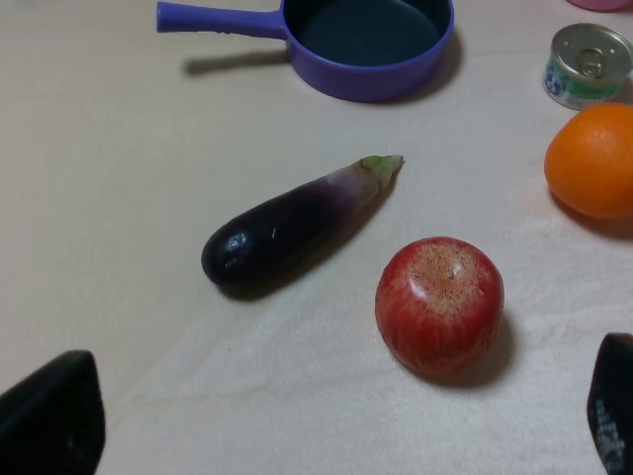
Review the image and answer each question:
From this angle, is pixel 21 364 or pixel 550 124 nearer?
pixel 21 364

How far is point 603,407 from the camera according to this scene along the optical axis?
0.118 meters

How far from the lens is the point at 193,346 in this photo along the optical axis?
1.258 ft

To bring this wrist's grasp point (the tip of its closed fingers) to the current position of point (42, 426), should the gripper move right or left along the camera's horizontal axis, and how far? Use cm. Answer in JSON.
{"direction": "left", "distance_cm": 5.1}

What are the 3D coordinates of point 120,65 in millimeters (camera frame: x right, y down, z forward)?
(-173, -150, 517)

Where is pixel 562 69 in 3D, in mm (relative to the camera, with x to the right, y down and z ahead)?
(191, -137, 483)

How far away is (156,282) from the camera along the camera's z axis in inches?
16.03

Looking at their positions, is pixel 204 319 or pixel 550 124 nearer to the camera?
pixel 204 319

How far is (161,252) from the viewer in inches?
16.52

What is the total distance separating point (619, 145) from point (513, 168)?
0.290 feet

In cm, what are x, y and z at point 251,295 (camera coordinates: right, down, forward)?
(-4.8, 3.6, 40.3)

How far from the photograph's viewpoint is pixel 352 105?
1.629 ft

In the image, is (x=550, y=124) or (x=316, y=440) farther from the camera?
(x=550, y=124)

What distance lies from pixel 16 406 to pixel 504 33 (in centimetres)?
54.0

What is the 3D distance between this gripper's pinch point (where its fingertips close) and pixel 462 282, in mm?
222

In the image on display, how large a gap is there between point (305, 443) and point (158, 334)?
0.117 metres

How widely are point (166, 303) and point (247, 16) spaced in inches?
9.67

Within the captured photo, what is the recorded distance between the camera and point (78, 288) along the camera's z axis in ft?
1.328

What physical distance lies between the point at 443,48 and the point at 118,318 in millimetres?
330

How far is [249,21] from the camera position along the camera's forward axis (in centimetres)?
48.9

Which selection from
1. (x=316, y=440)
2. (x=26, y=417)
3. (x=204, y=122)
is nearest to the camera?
(x=26, y=417)

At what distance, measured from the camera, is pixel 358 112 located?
49.3cm

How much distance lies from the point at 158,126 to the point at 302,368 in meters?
0.233

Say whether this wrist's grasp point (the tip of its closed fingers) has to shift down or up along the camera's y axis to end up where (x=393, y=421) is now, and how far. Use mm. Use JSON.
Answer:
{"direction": "down", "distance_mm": 77}

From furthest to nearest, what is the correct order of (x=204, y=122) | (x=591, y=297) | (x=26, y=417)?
(x=204, y=122)
(x=591, y=297)
(x=26, y=417)

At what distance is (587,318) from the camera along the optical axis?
0.396 meters

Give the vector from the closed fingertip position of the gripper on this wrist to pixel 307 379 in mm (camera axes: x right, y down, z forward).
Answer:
(-13, 56, 249)
